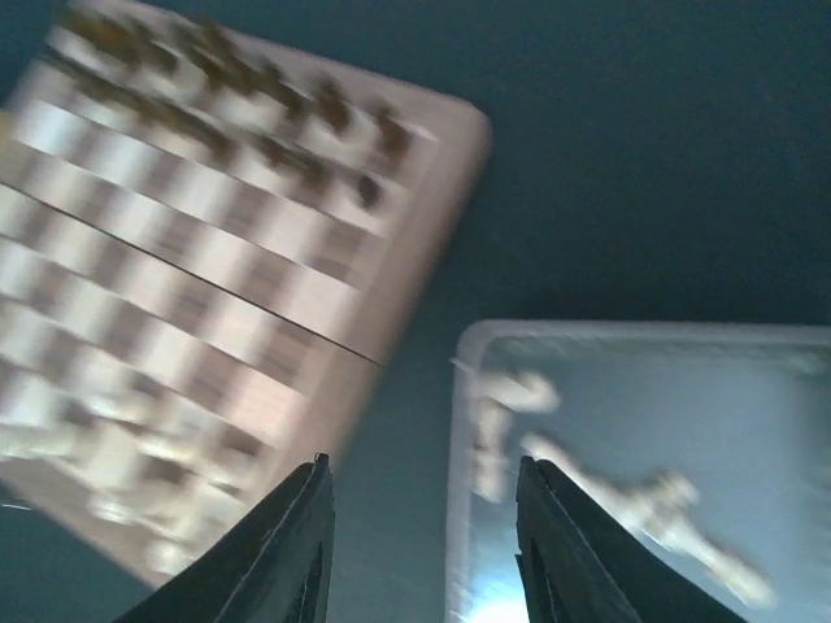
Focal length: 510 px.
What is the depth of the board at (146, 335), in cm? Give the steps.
Actual size ≈ 28.6 cm
Opposite edges: (56, 518), (288, 50)
Size in the image = √((288 − 56)² + (518 − 50)²) = 522 px
Distance = focal length × actual size / size in the image = 510 × 28.6 / 522 = 27.9 cm
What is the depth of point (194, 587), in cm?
5.4
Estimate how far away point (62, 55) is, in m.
0.30
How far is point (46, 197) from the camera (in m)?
0.30
